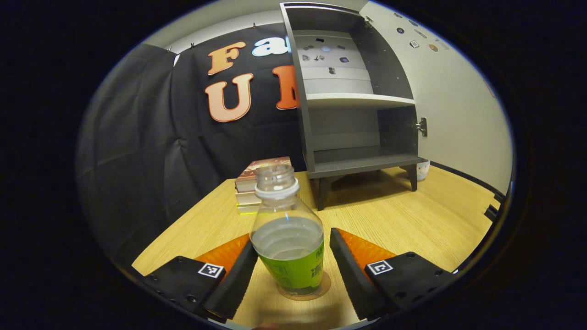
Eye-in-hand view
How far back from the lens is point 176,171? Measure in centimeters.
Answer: 66.4
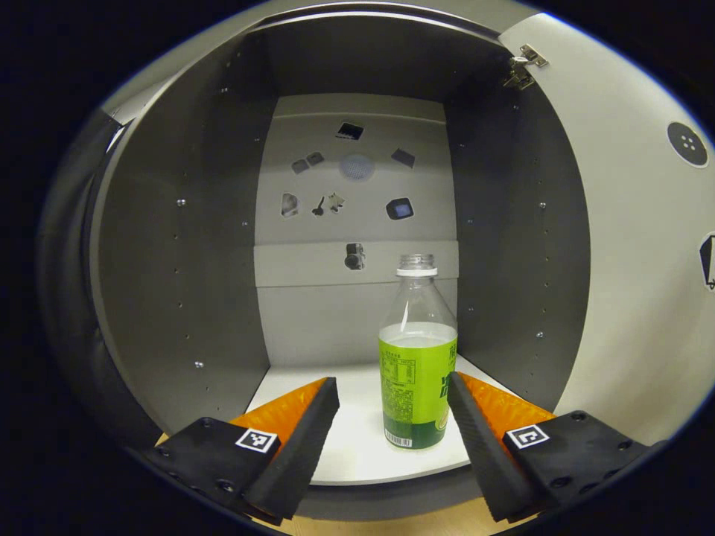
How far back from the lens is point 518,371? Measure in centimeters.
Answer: 21.9
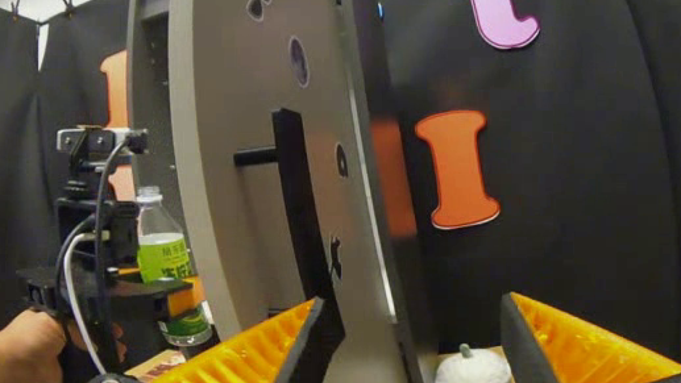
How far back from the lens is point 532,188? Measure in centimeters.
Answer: 89.5
